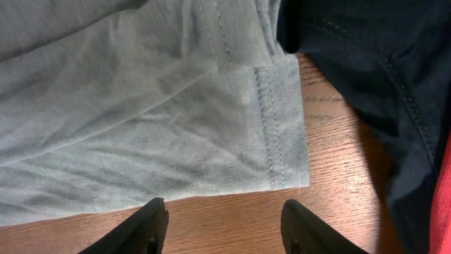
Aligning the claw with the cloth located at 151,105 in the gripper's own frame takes 42 mm left and 27 mm up.
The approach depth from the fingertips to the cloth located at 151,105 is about 53 mm.
